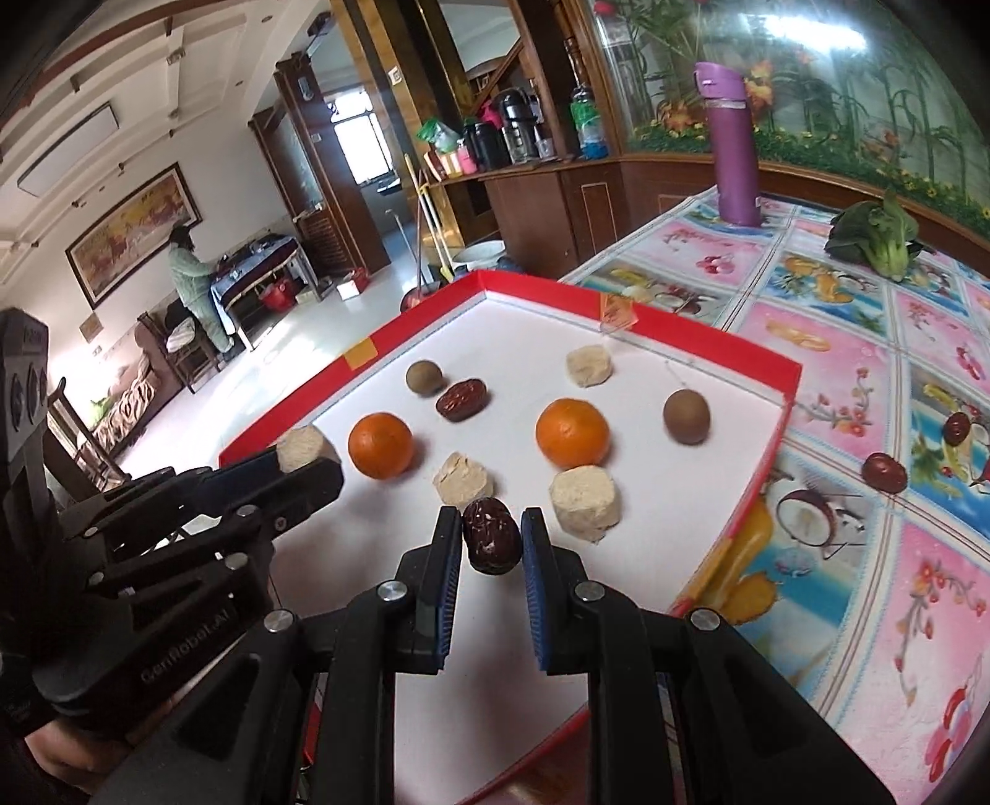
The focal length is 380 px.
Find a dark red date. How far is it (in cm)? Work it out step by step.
Position in the image: (492, 536)
Opposite edges: (483, 497), (501, 575)
Span in the image = √((501 − 483)² + (575 − 497)²) = 80 px
Actual span ≈ 2.6 cm
Distance from the camera = focal length × actual span / span in the image = 380 × 2.6 / 80 = 12.3 cm
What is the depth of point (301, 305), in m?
3.415
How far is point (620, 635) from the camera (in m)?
0.063
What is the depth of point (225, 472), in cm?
13.3
